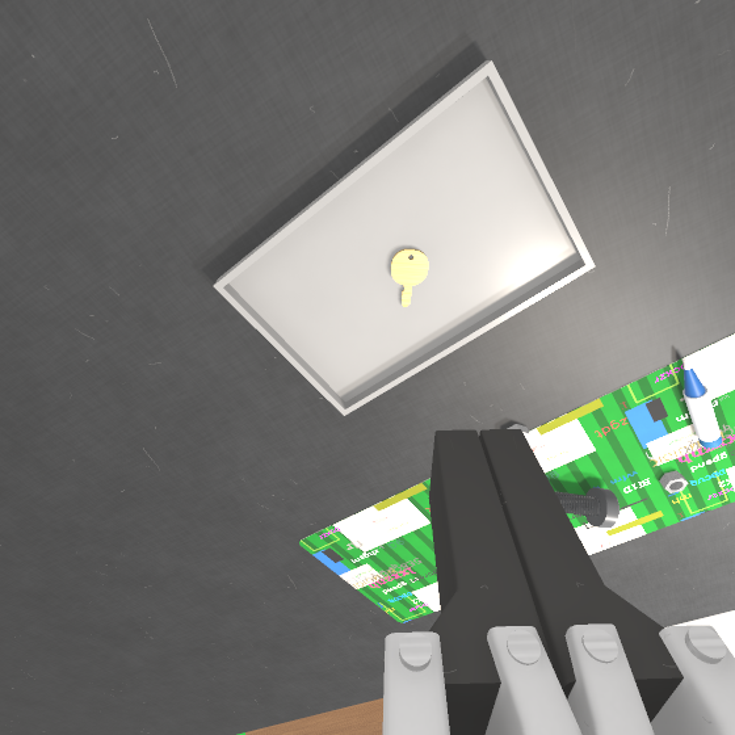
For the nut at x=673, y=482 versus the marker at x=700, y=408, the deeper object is the nut.
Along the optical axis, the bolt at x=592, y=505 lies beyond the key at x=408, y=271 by 4.6 inches.
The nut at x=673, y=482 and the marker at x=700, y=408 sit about 3.9 inches from each other.
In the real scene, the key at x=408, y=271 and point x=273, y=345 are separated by 4.7 inches, point to point.
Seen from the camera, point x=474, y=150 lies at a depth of 11.7 inches.
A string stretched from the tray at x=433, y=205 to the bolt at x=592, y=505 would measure 13.1 inches.
